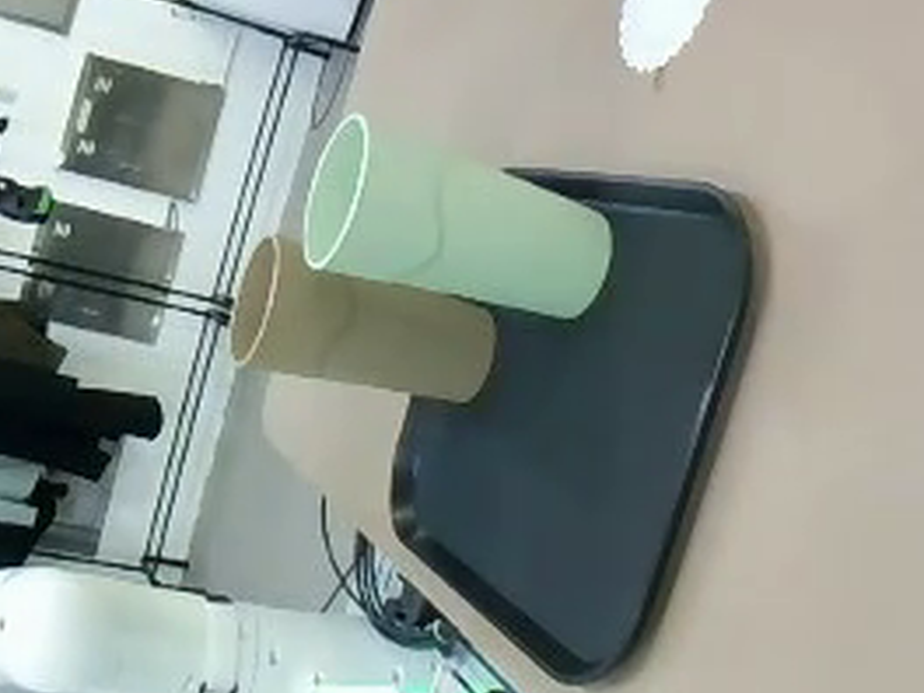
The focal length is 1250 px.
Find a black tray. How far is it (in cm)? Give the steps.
Position in the image: (540, 495)
Opposite edges: (498, 623), (641, 180)
Size in pixels = √((641 - 498)² + (623 - 180)²) = 466 px
Physical size ≈ 26.4 cm
Depth = focal length · physical size / size in pixels = 1250 · 26.4 / 466 = 70.8 cm
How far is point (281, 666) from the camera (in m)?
1.120
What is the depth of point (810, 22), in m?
0.556
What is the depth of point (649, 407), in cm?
63.2
